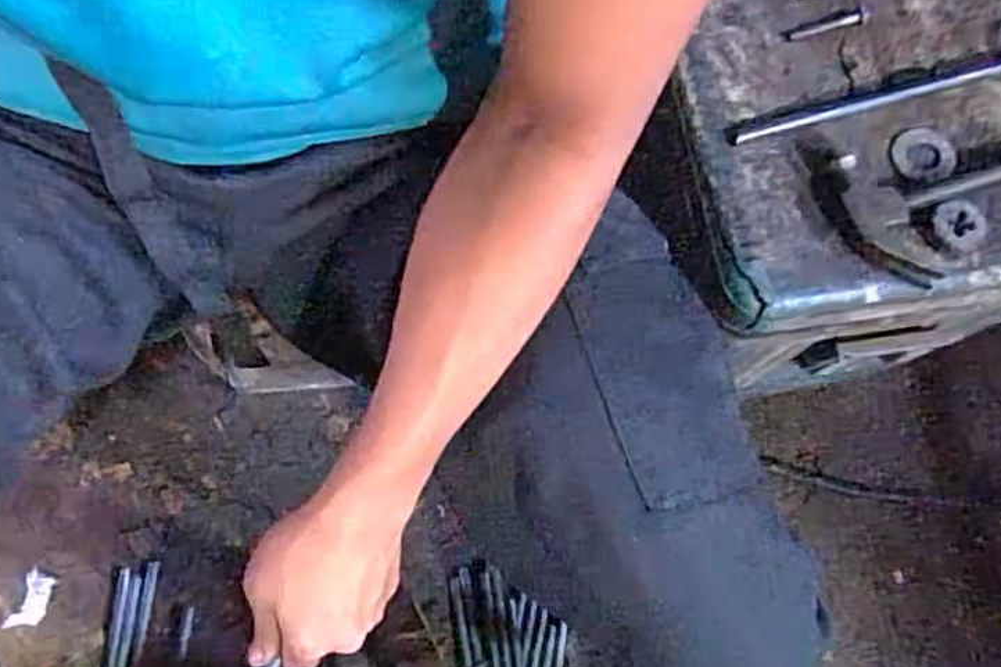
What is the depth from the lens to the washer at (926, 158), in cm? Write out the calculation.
Edges: (888, 156), (957, 156)
Real size parallel to the image plane ≈ 5.0 cm
Apparent size = 957 - 888 = 69 px
Focal length ≈ 800 px
Distance = focal length × real size / apparent size = 800 × 5.0 / 69 = 58.0 cm
